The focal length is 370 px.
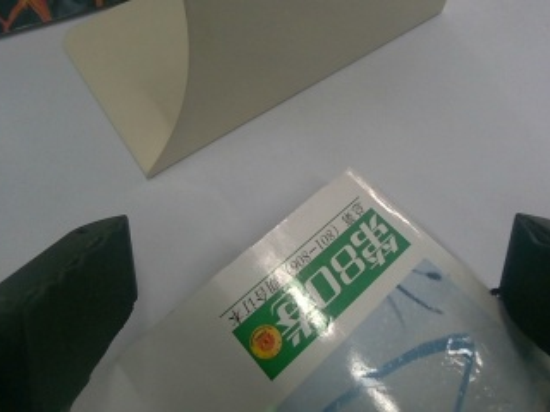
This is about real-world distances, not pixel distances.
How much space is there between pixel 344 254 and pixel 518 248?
0.124 ft

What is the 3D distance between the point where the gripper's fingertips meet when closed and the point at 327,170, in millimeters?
24

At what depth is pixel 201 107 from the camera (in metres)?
0.114

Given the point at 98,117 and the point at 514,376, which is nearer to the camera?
the point at 514,376

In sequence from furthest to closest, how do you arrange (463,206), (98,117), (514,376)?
(98,117) → (463,206) → (514,376)

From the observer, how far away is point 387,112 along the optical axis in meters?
0.135

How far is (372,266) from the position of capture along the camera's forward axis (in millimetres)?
93

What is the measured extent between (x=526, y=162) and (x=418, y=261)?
65mm

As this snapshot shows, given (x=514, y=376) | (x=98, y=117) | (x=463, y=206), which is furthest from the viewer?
(x=98, y=117)

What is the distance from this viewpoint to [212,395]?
8.3 centimetres

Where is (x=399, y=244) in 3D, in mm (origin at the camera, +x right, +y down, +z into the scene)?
(32, 10, 96)

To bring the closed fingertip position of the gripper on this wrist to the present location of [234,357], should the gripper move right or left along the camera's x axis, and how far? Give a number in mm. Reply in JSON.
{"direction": "left", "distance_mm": 20}

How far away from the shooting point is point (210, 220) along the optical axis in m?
0.120

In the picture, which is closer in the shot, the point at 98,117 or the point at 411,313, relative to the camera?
the point at 411,313

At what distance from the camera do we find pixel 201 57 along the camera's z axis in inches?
3.88

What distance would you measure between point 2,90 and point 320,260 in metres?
0.141

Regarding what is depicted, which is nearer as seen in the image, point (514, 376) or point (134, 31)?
point (514, 376)

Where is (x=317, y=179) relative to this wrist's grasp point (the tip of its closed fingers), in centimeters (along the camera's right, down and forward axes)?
(0.3, -1.5, 1.2)

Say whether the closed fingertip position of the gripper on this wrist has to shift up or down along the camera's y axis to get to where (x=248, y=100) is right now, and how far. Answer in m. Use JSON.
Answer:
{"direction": "up", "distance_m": 0.041}

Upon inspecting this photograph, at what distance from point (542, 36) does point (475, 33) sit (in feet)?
0.087

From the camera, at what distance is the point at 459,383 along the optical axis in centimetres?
8.2

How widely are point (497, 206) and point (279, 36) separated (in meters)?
0.086

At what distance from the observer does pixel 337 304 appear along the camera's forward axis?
0.090m

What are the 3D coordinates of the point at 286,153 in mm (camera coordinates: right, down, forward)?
(4, -18, 129)

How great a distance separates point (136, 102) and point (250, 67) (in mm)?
53

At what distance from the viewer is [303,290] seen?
9.2 cm

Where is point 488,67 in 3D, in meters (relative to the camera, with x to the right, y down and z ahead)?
(0.083, -0.054, 0.142)
